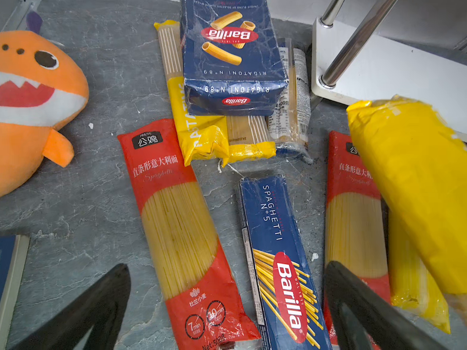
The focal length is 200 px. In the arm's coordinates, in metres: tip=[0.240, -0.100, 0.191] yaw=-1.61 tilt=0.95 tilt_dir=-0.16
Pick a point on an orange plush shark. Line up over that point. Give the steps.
Orange plush shark: pixel (21, 84)
Going straight down, the gripper lands at: (205, 274)
Offset right in the picture ≈ -0.215 m
Offset up in the picture ≈ 0.178 m
Picture right, in the arm's axes = (cos(yaw), sin(yaw)) = (cos(-1.61), sin(-1.61)) = (-0.039, -0.999)
Picture up, in the arm's axes = (-sin(yaw), cos(yaw)) = (0.999, -0.039)
Move = offset right × picture right + offset up × picture up = -0.215 × (-0.039, -0.999) + 0.178 × (0.999, -0.039) = (0.186, 0.208) m
Target = tip + move = (0.240, -0.100) + (0.186, 0.208) = (0.426, 0.108) m
Length of the move = √(0.186² + 0.208²) = 0.279 m
Lined up already (within 0.02 m)? 0.279 ≥ 0.02, so no
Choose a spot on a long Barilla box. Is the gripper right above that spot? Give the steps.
Long Barilla box: pixel (287, 299)
Going straight down, the gripper lands at: (205, 274)
Offset right in the picture ≈ 0.092 m
Offset up in the picture ≈ -0.024 m
Picture right, in the arm's axes = (cos(yaw), sin(yaw)) = (cos(-1.61), sin(-1.61)) = (-0.039, -0.999)
Picture up, in the arm's axes = (-sin(yaw), cos(yaw)) = (0.999, -0.039)
Move = offset right × picture right + offset up × picture up = 0.092 × (-0.039, -0.999) + (-0.024) × (0.999, -0.039) = (-0.028, -0.091) m
Target = tip + move = (0.240, -0.100) + (-0.028, -0.091) = (0.212, -0.191) m
Length of the move = √((-0.028)² + (-0.091)²) = 0.095 m
Lined up (within 0.02 m)? 0.095 ≥ 0.02, so no
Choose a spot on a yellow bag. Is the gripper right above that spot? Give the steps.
Yellow bag: pixel (416, 293)
Going straight down, the gripper lands at: (205, 274)
Offset right in the picture ≈ 0.278 m
Offset up in the picture ≈ -0.025 m
Picture right, in the arm's axes = (cos(yaw), sin(yaw)) = (cos(-1.61), sin(-1.61)) = (-0.039, -0.999)
Picture up, in the arm's axes = (-sin(yaw), cos(yaw)) = (0.999, -0.039)
Move = offset right × picture right + offset up × picture up = 0.278 × (-0.039, -0.999) + (-0.025) × (0.999, -0.039) = (-0.036, -0.277) m
Target = tip + move = (0.240, -0.100) + (-0.036, -0.277) = (0.204, -0.377) m
Length of the move = √((-0.036)² + (-0.277)²) = 0.279 m
Lined up (within 0.02 m)? 0.279 ≥ 0.02, so no
